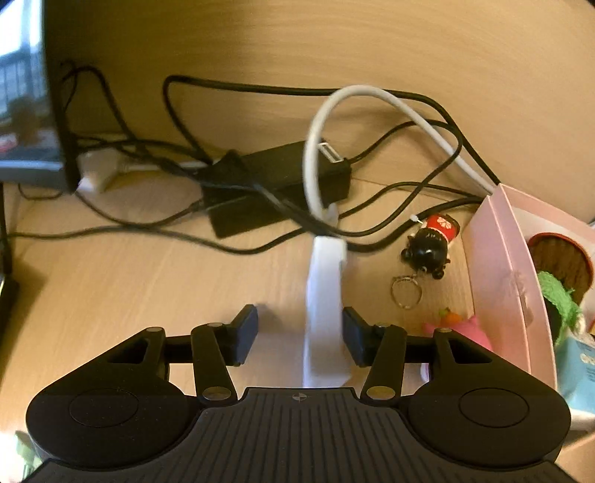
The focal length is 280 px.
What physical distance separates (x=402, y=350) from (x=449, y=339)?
1.8 centimetres

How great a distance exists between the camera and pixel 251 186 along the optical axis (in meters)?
0.17

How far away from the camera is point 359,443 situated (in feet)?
0.14

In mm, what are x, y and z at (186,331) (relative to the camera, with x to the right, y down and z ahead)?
(-68, 53, 155)

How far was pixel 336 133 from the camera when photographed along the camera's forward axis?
0.708ft

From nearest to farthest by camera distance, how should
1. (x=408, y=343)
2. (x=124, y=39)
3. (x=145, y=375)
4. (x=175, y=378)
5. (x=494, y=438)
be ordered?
1. (x=494, y=438)
2. (x=145, y=375)
3. (x=408, y=343)
4. (x=175, y=378)
5. (x=124, y=39)

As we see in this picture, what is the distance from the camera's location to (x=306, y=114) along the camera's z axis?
20.7cm

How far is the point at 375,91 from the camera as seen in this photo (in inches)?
6.36

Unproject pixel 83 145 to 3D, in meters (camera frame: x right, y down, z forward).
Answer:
(-0.231, -0.108, 0.221)

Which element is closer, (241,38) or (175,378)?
(175,378)

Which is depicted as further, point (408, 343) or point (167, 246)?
point (167, 246)

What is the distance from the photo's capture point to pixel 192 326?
0.16 meters

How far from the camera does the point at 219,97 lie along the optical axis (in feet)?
0.66

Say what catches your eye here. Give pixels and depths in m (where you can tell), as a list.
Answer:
- white cable [310, 148]
- black power brick [282, 185]: 0.182 m
- white block-shaped adapter [324, 312]

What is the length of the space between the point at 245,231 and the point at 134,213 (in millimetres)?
102

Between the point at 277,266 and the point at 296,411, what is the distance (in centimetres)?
13.8

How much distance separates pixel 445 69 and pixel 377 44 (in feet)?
0.17

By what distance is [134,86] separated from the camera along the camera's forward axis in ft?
0.65
